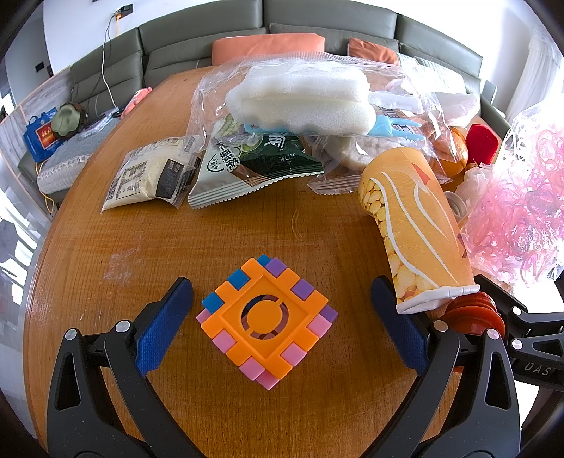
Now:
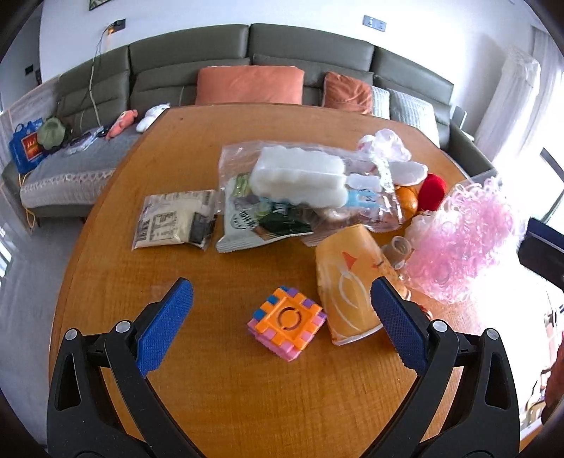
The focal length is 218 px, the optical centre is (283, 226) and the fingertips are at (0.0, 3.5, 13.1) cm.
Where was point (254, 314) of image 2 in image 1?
[204, 302]
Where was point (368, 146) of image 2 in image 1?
[400, 83]
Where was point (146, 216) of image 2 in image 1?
[120, 173]
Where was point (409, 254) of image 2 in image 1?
[465, 217]
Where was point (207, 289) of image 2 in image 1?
[173, 259]
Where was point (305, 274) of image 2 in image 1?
[317, 240]
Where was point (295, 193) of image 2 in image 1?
[294, 111]
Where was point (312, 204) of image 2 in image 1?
[322, 126]
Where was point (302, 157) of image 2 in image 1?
[303, 66]
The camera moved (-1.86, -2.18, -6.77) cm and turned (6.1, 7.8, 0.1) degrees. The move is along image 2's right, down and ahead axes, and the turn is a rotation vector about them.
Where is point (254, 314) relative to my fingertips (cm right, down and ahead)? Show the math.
Match in image 1: (204, 302)
Lens distortion: small
With the camera's turn undone = (204, 302) rotated by (-6.1, -7.8, -0.1) degrees = (164, 335)
Disparity in x = 164 - 254 = -90 px
Pixels from centre = 164 - 283 = -119 px
Depth = (focal length × move right - pixels from centre × move ahead) / disparity = (218 × (-1.86) - (-119) × (-6.77)) / (-90) = (-405.48 - 805.63) / (-90) = -1211.11 / (-90) = 13.5 cm
Right of the camera ≈ -1.9 cm
Down from the camera ≈ 5.8 cm
Offset = (right, down, depth) - fingertips = (-1.9, 5.8, 13.5) - (0.0, 3.5, 13.1) = (-1.9, 2.3, 0.4) cm
Between the fingers? no
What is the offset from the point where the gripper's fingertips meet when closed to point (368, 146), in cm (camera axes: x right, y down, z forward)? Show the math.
Match in image 1: (400, 83)
Lens distortion: too large to triangulate
Depth by eye ≈ 27.0 cm
Right of the camera ≈ 11.8 cm
Down from the camera ≈ -11.1 cm
Offset = (right, down, depth) - fingertips = (11.8, -11.1, 27.0) - (0.0, 3.5, 13.1) = (11.8, -14.6, 13.9) cm
Between the fingers? no
